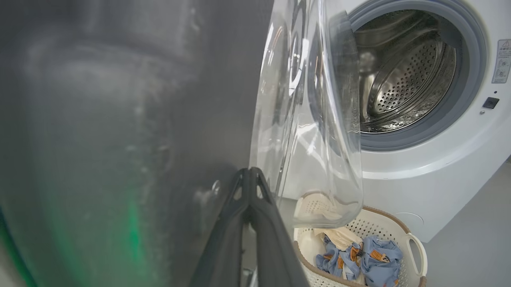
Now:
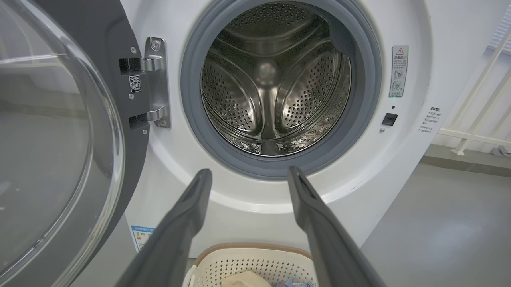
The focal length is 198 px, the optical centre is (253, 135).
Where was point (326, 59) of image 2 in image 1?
[428, 47]
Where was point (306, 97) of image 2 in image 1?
[403, 83]
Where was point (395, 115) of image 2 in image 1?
[496, 99]
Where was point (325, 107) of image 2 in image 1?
[422, 93]
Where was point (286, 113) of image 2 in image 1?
[380, 99]
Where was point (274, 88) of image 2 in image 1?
[372, 75]
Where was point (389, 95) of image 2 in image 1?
[492, 81]
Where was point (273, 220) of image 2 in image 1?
[365, 184]
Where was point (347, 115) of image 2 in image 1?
[448, 98]
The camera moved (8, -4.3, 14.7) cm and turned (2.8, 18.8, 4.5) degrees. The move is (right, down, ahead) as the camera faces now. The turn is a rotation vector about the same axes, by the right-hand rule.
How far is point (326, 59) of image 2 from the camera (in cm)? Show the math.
In image 1: (428, 47)
Lens distortion: too large to triangulate
Estimated depth ≈ 54.3 cm
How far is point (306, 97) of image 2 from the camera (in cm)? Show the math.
In image 1: (403, 83)
Lens distortion: small
With the camera's turn undone = (403, 83) rotated by (-2.8, -18.8, -4.5) degrees = (314, 93)
Parallax in x = 314 − 306 = 8 px, too small to triangulate
Estimated depth ≈ 59.7 cm
